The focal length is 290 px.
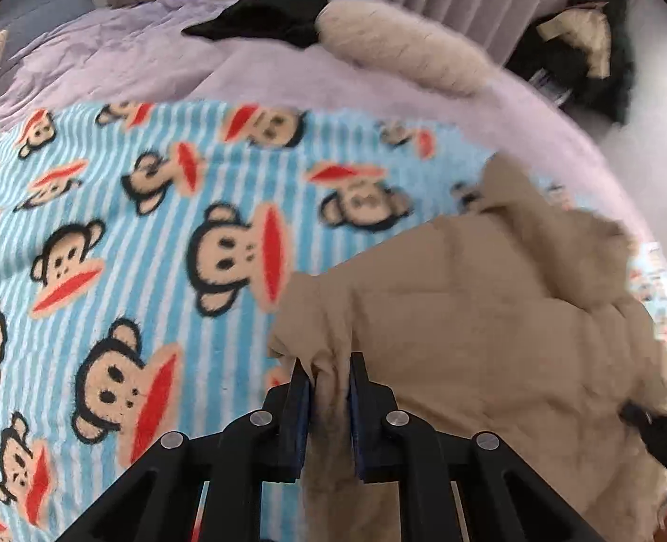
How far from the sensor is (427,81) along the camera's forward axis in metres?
0.399

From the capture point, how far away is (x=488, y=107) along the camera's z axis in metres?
0.443

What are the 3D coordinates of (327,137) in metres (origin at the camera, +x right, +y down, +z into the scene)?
(-0.005, -0.121, 0.245)

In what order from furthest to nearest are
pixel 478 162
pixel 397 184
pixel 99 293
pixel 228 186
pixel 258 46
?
1. pixel 258 46
2. pixel 478 162
3. pixel 397 184
4. pixel 228 186
5. pixel 99 293

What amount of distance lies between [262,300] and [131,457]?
0.408 feet

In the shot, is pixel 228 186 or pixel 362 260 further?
pixel 228 186

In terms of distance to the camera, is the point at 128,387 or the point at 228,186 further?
the point at 228,186

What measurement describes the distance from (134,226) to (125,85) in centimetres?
31.4

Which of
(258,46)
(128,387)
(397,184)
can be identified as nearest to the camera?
(128,387)

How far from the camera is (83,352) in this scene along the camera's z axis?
0.404 ft

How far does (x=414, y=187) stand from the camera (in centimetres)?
23.8

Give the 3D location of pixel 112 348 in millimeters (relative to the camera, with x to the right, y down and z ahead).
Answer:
(-131, 44, 131)

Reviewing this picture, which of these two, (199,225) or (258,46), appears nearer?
(199,225)

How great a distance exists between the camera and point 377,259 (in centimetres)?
16.9

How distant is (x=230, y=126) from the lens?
0.742ft

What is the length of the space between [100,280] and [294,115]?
213mm

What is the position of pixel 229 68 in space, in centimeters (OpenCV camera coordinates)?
(-14.6, -29.1, 32.2)

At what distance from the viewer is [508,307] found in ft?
0.509

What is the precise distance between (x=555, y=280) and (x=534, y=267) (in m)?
0.021

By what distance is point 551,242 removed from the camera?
17.2 centimetres

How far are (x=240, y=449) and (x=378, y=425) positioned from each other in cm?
4.0

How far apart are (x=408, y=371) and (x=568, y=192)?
0.456 meters

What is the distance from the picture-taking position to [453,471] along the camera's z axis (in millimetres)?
60
